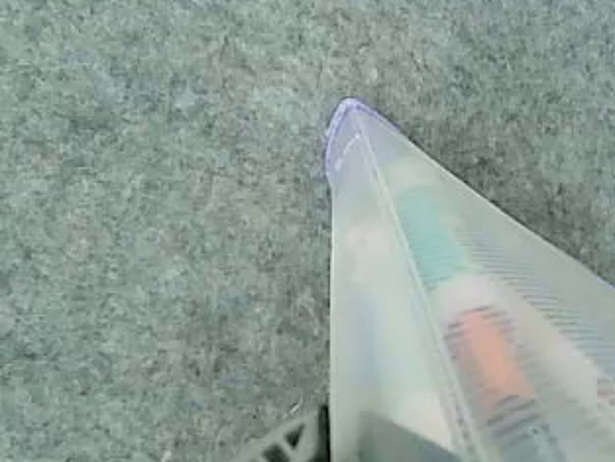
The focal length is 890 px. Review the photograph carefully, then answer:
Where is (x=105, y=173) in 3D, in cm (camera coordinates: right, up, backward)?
(-5.5, 1.5, -25.6)

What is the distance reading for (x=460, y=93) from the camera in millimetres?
287

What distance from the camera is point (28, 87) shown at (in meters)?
0.25

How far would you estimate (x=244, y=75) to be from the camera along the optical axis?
10.57 inches

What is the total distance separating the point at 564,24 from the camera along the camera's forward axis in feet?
0.98

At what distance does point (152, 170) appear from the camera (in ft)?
0.85

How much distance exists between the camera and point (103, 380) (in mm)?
251

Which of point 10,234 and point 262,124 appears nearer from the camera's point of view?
point 10,234

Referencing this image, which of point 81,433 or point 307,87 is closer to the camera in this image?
point 81,433

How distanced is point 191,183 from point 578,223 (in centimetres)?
13.0

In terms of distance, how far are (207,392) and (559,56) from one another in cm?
16.0

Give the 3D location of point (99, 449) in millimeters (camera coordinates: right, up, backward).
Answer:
(-57, -60, -250)

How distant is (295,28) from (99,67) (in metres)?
0.06

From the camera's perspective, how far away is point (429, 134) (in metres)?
0.28

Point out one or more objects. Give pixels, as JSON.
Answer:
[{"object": "pouch", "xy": [566, 411]}, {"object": "stationery", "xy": [480, 364]}]

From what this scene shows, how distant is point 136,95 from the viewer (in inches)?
10.23
